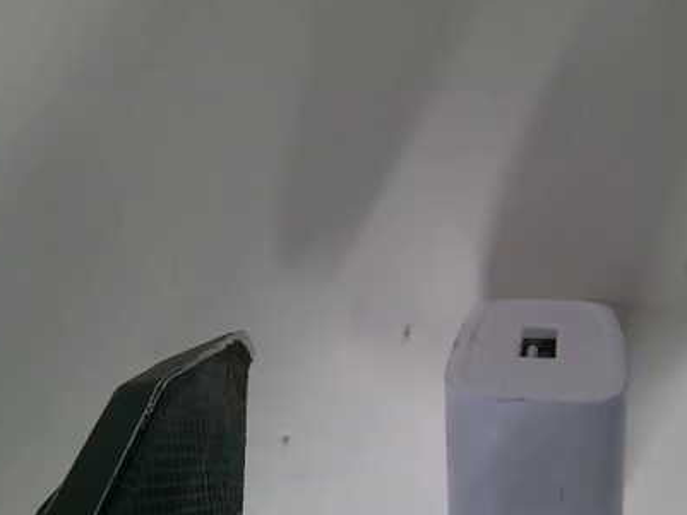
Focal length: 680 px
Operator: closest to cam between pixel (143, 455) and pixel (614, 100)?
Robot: pixel (143, 455)
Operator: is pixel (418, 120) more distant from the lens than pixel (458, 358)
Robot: yes
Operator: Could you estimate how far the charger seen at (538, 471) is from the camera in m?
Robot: 0.080m
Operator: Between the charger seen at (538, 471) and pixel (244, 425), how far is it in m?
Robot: 0.043m
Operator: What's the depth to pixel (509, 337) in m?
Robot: 0.089m
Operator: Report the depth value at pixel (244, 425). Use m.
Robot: 0.100m
